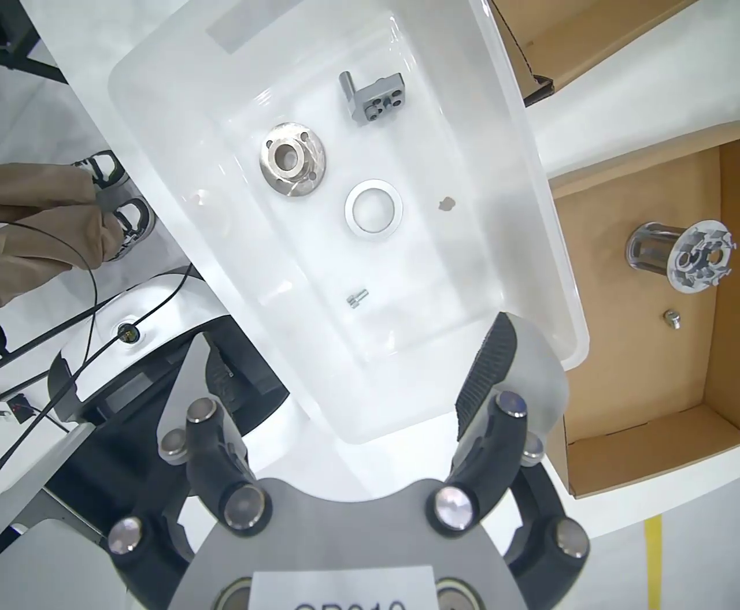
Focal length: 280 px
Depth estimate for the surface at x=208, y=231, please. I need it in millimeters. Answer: about 202 millimeters
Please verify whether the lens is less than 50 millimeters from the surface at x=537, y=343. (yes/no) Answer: no
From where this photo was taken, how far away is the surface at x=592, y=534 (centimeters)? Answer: about 41 centimeters
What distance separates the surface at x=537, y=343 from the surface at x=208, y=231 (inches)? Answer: about 8 inches
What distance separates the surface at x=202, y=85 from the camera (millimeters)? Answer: about 202 millimeters
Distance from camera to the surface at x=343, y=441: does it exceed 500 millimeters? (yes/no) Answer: no
